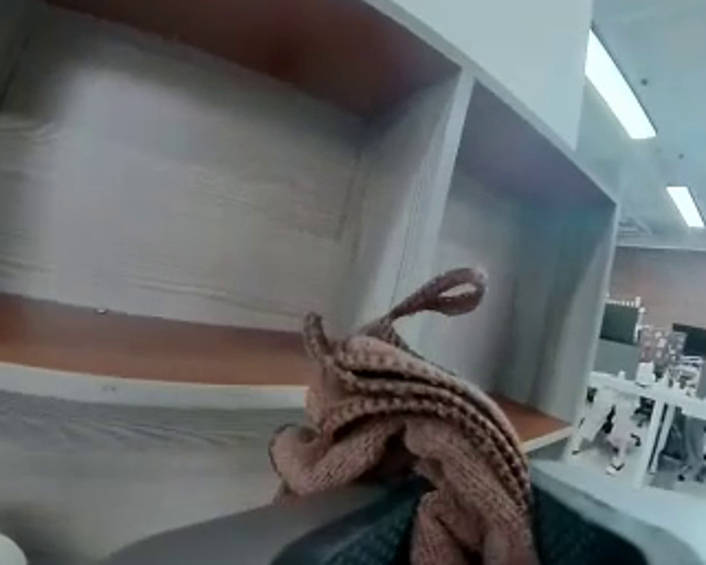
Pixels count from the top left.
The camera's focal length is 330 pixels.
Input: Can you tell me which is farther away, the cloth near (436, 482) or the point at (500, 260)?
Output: The point at (500, 260), by depth.
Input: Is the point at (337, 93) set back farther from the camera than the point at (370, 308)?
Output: Yes.
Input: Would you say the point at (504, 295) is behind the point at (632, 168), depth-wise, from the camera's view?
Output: No.
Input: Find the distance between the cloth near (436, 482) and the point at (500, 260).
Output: 36.8 centimetres or so.
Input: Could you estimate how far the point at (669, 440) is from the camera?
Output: Maybe 156.9 centimetres.
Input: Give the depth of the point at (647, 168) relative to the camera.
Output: It's roughly 238.9 centimetres from the lens.
